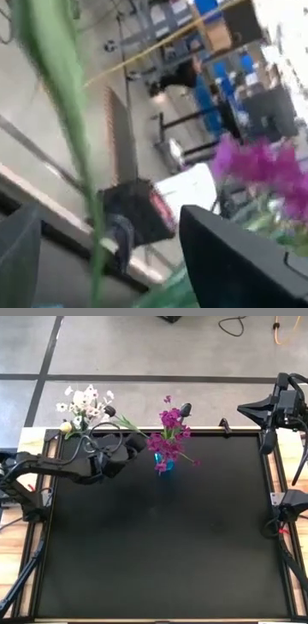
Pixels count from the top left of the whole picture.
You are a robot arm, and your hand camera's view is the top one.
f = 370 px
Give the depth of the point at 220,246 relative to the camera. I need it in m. 0.085 metres.
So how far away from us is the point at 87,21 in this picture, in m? 3.670 metres.
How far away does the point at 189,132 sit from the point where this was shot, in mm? 5751 millimetres.
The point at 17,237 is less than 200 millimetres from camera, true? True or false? True.
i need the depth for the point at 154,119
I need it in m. 4.889 metres.
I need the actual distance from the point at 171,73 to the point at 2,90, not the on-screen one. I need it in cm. 351.1 centimetres.
